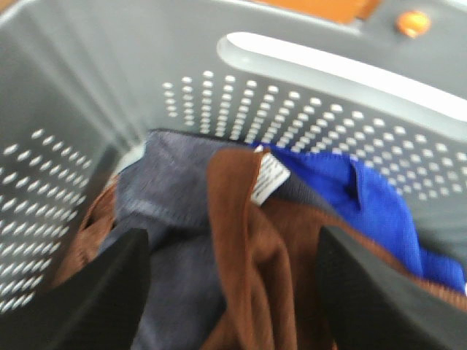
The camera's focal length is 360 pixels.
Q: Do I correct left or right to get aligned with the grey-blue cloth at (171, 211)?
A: left
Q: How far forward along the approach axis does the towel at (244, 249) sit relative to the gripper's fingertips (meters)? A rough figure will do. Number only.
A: 0.04
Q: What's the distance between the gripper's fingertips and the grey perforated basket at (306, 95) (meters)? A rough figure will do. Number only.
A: 0.08
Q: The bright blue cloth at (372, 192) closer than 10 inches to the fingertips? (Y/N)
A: Y
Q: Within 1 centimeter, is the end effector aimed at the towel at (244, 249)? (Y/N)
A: N
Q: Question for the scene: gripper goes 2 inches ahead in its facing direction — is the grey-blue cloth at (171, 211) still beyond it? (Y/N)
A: Y
